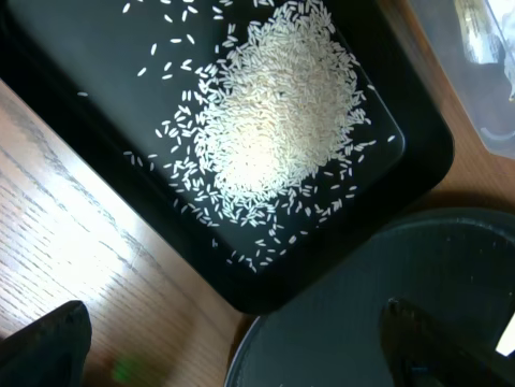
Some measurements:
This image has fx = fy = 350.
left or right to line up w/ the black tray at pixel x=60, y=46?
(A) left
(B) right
(A) left
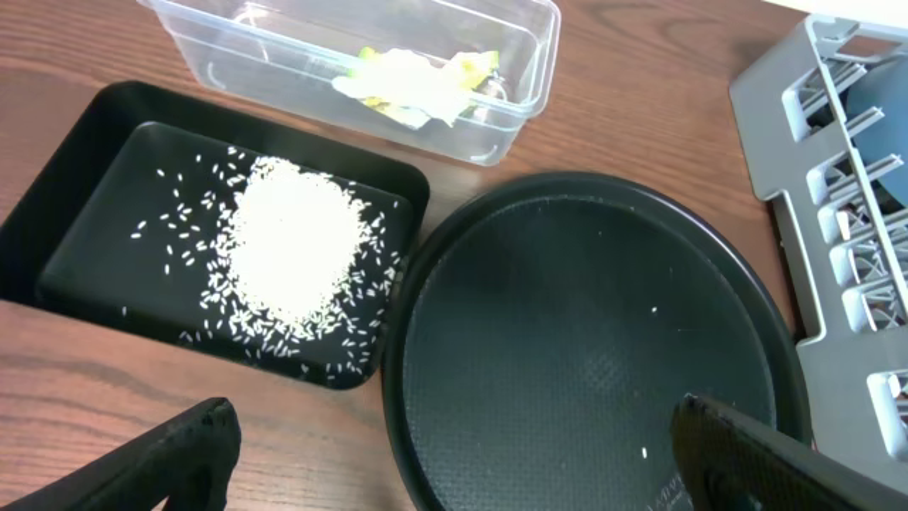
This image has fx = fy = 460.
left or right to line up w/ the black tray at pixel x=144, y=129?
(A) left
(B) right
(A) left
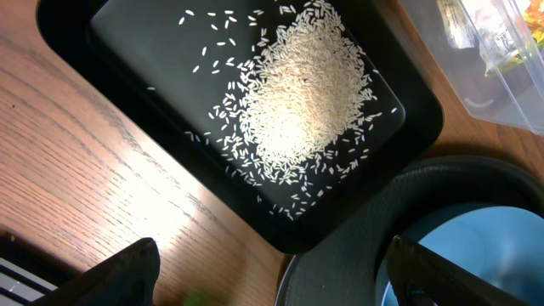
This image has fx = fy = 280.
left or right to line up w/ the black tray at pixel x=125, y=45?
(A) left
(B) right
(A) left
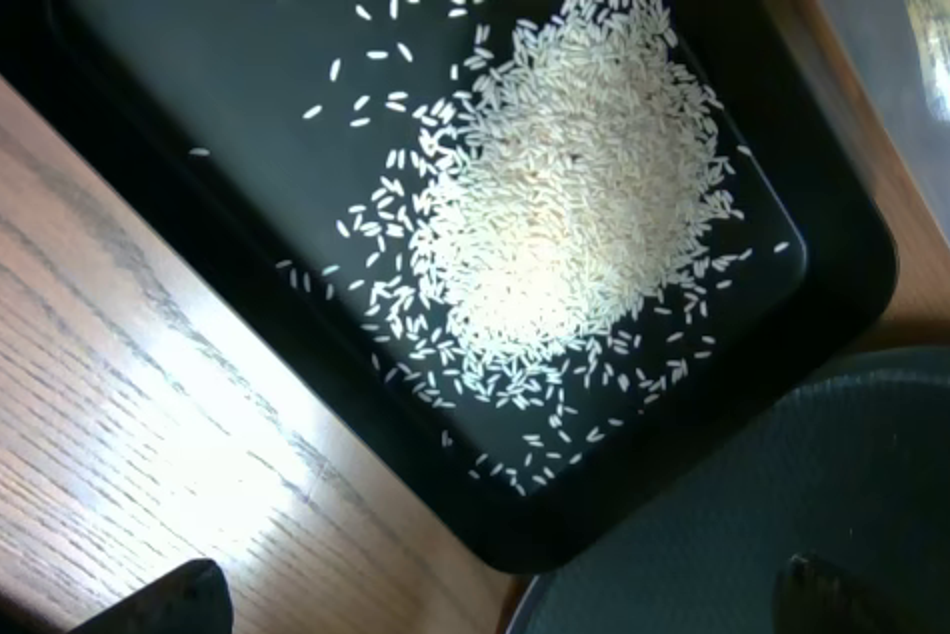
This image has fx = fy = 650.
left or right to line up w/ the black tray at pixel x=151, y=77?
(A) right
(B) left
(B) left
